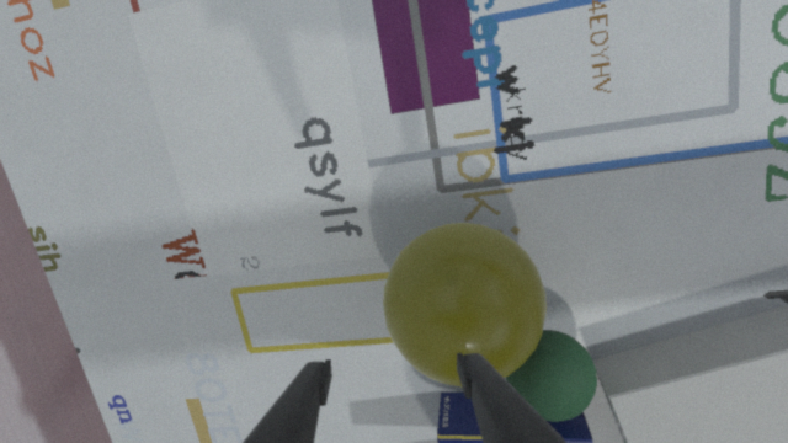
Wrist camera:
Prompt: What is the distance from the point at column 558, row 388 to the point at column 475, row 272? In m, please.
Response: 0.07

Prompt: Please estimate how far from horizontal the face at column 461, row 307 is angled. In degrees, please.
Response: 23

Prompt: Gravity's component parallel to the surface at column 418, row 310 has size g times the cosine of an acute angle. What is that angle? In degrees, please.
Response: 54

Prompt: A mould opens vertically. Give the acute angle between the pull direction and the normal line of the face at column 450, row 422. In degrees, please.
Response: 90

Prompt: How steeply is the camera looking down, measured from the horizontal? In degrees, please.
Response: 71

